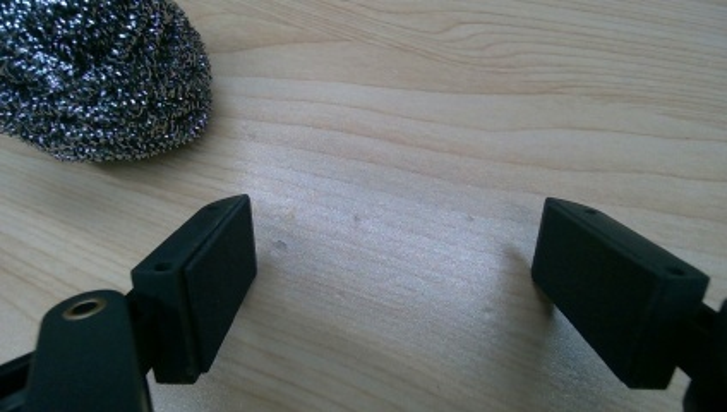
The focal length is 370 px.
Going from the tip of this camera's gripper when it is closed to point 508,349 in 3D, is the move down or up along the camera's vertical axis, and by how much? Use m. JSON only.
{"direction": "down", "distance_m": 0.031}

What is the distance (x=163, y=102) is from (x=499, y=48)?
0.122 metres

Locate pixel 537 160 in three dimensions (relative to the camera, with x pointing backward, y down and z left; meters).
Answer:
(-0.124, -0.015, -0.058)

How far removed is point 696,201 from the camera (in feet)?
0.387

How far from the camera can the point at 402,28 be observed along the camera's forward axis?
152 mm

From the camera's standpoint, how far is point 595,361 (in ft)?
0.317

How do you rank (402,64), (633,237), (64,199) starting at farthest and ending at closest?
(402,64) > (64,199) > (633,237)

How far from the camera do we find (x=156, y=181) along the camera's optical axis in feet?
0.392

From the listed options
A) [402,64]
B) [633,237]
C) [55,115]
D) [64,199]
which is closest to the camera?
[633,237]

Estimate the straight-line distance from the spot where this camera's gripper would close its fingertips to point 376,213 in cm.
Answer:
0.7

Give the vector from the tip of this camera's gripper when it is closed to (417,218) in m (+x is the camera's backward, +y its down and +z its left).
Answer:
(-0.002, -0.003, -0.008)

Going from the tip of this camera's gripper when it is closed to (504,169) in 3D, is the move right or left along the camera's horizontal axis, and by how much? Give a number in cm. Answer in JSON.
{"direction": "right", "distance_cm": 3.8}

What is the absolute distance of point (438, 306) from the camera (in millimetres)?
103

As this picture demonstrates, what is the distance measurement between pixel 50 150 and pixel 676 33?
0.225m

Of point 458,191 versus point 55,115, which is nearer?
point 55,115

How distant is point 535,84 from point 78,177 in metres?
0.162

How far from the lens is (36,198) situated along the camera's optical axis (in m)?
0.117

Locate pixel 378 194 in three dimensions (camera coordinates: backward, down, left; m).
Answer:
(-0.117, -0.003, -0.005)

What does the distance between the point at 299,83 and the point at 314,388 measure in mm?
102

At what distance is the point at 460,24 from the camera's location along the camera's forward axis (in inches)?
6.02

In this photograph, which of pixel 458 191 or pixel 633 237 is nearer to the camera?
pixel 633 237

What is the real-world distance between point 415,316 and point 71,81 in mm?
103

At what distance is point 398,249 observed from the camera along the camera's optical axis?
0.360ft

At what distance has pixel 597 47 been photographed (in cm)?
14.8

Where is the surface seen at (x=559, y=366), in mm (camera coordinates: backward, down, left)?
(-96, 42, -51)

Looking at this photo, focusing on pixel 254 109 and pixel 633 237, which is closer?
pixel 633 237

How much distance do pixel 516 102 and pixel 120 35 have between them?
0.123 m
